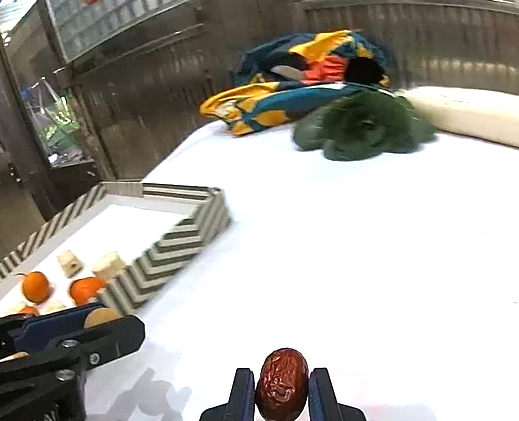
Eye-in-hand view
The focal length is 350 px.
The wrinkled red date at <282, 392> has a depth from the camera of one hundred five millimetres.
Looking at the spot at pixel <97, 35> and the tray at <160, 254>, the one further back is the spot at pixel <97, 35>.
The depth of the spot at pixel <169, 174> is four hundred eighty-nine millimetres.
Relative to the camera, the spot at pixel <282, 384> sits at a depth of one hundred seven millimetres.
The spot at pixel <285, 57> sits six hundred six millimetres from the camera.
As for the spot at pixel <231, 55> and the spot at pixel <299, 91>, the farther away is the spot at pixel <231, 55>.
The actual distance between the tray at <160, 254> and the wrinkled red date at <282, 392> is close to one hundred seventy-seven millimetres.
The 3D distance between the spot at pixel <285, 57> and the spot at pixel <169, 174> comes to three hundred sixteen millimetres.
